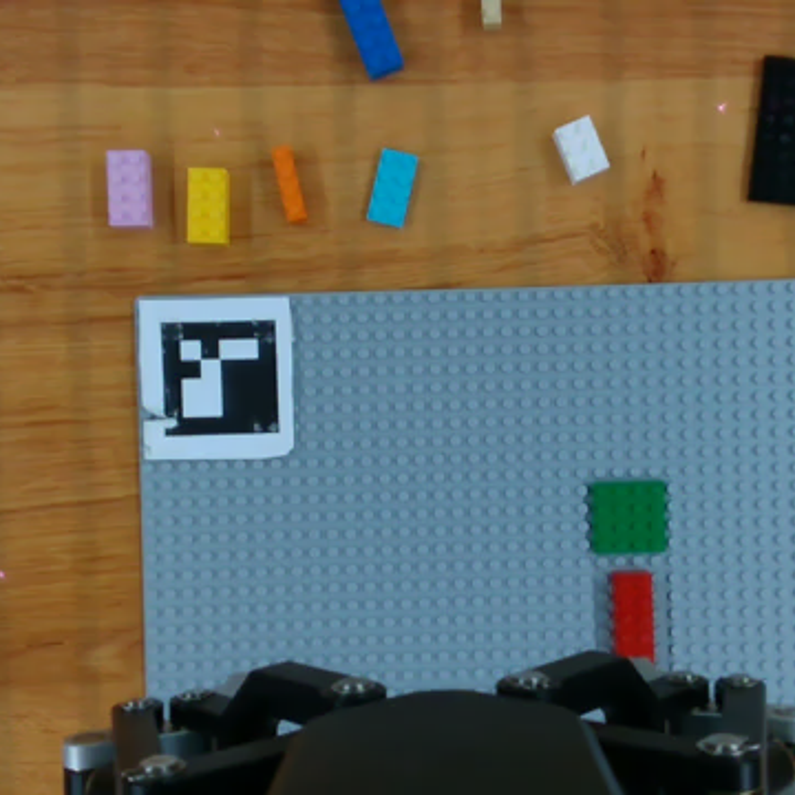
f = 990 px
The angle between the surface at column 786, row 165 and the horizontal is 3 degrees.
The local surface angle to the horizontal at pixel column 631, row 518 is 2 degrees.
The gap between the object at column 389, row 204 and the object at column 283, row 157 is 3 centimeters.
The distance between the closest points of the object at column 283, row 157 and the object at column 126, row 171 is 5 centimeters.
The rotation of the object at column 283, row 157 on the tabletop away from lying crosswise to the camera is 79 degrees.
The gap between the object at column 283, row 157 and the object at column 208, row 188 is 2 centimeters.
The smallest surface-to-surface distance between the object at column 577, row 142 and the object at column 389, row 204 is 6 centimeters.
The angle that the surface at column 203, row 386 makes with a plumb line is 89 degrees.
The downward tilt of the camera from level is 88 degrees.
